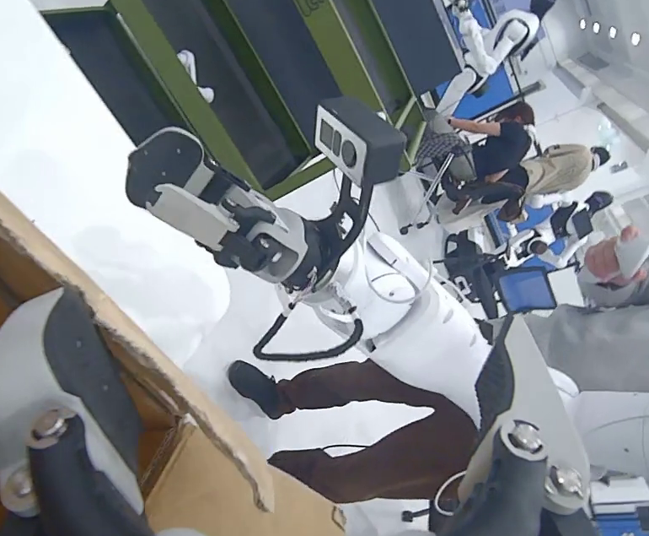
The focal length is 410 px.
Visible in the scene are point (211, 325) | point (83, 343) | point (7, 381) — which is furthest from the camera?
point (211, 325)

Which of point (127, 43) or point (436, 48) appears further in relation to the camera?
point (127, 43)

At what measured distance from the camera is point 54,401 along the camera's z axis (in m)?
0.075

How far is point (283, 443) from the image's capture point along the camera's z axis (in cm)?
135.7

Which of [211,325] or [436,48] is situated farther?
[436,48]

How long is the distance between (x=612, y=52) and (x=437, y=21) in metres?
6.001

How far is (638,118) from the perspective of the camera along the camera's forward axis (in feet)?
15.578

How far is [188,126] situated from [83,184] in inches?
37.23

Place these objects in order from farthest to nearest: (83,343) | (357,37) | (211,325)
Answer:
(357,37) → (211,325) → (83,343)

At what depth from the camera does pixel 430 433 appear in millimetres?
847

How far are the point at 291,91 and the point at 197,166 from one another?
976mm

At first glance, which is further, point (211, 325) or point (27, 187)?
point (211, 325)

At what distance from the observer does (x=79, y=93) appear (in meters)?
0.436

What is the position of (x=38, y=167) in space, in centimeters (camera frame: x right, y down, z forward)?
(-27.3, -9.7, 36.9)

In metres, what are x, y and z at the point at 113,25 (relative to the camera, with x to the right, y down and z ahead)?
(-0.617, -0.711, 1.164)

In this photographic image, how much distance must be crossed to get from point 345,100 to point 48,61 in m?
0.344

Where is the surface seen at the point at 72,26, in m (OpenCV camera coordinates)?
(-0.672, -0.646, 1.047)

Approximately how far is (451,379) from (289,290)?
0.233 meters

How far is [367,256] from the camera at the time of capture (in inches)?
15.38

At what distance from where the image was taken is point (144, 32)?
0.818 metres

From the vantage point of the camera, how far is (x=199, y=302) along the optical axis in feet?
1.599

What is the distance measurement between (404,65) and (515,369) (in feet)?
3.349

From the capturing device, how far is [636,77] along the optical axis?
5.023 m
